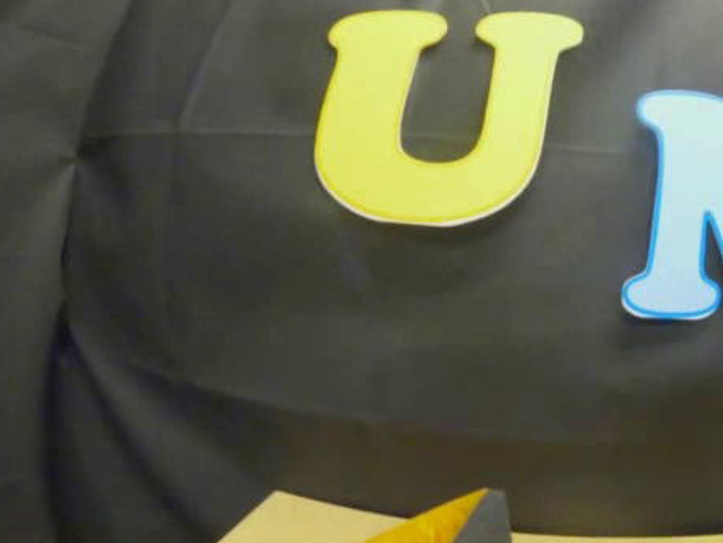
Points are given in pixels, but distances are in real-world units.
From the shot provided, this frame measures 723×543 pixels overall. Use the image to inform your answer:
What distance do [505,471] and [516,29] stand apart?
73.6cm

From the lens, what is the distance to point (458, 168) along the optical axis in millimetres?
686

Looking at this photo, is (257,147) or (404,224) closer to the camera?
(404,224)

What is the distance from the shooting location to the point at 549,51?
0.637 m

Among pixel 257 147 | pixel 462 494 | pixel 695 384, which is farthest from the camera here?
pixel 257 147

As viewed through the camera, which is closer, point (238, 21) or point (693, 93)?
point (693, 93)

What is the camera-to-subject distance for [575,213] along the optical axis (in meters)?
0.624

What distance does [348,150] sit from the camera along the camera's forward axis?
75.9cm

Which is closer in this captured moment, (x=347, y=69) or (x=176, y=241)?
(x=347, y=69)

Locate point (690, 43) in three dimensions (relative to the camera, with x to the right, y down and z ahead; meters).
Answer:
(0.439, -0.396, 0.566)

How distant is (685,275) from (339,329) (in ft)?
1.640

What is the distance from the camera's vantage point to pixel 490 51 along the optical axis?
685 millimetres

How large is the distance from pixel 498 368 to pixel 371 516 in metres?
0.372

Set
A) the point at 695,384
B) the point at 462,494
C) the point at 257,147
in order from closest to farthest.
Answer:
the point at 695,384 → the point at 462,494 → the point at 257,147

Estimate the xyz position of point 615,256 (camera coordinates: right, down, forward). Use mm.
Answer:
(327, -23, 601)

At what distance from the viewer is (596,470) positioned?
0.613 m

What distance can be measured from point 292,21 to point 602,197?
650mm

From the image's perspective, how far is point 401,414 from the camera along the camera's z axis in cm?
72.6

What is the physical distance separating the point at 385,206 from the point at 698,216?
43.7 cm

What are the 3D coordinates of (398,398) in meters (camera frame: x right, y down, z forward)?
(0.044, 0.205, 0.727)

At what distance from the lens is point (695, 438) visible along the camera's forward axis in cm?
55.2

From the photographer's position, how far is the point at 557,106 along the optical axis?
2.101 feet

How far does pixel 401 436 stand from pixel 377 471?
87 millimetres
